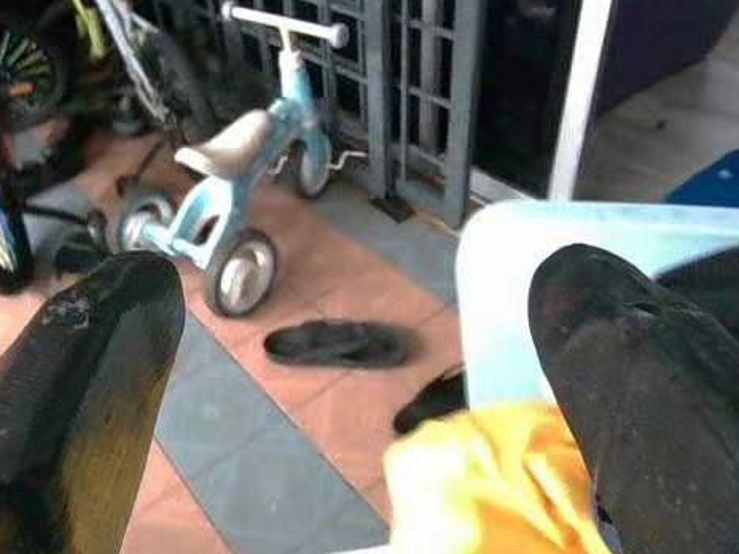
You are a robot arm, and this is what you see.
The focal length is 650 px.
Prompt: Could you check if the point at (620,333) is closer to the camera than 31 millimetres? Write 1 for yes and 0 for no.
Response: 0

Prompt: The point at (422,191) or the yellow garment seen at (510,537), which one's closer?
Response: yellow garment seen at (510,537)

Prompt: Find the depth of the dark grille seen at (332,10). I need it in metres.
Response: 1.179

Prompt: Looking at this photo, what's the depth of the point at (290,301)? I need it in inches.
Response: 46.3

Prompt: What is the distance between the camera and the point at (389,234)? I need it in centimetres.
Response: 128.1

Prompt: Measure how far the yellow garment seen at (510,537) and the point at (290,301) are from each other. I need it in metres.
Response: 0.952

